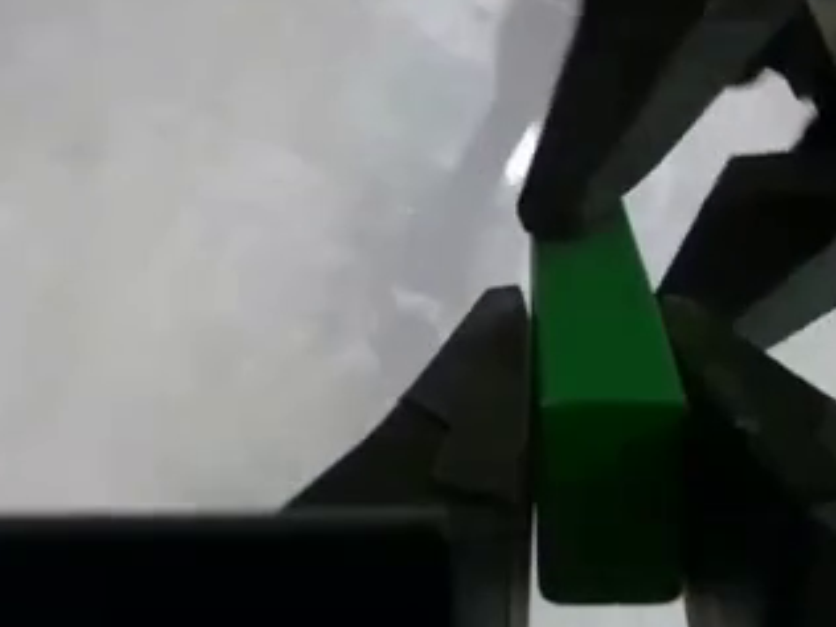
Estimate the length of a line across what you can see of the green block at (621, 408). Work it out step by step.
Real size ≈ 1.4 cm
Edge pixels: (536, 411), (686, 407)
Size in pixels = √((686 - 536)² + (411 - 407)²) = 150 px
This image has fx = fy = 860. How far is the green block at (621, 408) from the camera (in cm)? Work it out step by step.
Distance = focal length · real size / size in pixels = 860 · 1.4 / 150 = 8.0 cm
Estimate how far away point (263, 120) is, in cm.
34.4
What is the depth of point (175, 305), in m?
0.280
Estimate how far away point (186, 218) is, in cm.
30.2
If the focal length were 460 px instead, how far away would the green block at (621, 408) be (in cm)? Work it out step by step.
Distance = focal length · real size / size in pixels = 460 · 1.4 / 150 = 4.3 cm
